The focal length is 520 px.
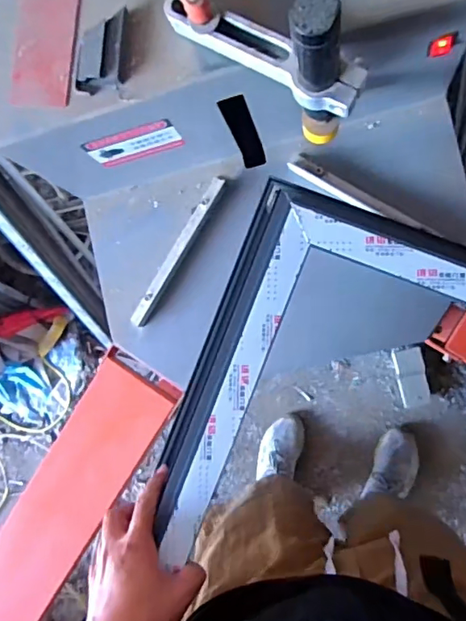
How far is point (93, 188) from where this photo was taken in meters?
0.731

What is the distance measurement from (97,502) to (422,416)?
943 millimetres

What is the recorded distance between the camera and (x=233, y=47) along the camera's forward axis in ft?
1.614

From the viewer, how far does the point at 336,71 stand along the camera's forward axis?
1.505 feet

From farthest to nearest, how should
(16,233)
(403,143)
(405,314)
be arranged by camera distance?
(405,314), (16,233), (403,143)

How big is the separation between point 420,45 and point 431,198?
0.633ft

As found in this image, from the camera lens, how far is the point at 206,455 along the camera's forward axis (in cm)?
51.9

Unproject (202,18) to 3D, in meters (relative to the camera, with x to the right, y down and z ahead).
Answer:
(-0.027, -0.258, 0.474)

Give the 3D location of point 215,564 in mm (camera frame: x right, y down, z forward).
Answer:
(-22, 326, 655)

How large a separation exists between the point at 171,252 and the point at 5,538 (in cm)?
46.7

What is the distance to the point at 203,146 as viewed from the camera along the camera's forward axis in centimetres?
70.6

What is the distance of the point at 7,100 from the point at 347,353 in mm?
1080

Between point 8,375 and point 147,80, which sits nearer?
point 147,80

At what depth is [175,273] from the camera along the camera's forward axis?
720mm

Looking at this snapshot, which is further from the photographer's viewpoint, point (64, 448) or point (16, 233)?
point (16, 233)

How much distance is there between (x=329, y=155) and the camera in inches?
27.36

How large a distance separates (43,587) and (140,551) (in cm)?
34.8

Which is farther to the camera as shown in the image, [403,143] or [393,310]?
[393,310]

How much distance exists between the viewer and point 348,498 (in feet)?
4.574

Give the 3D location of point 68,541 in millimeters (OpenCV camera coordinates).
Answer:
(-233, 329, 728)

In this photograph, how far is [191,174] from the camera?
2.364 feet

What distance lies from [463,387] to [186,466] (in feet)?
3.491

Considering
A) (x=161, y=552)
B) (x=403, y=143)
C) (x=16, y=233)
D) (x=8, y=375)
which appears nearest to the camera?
(x=161, y=552)
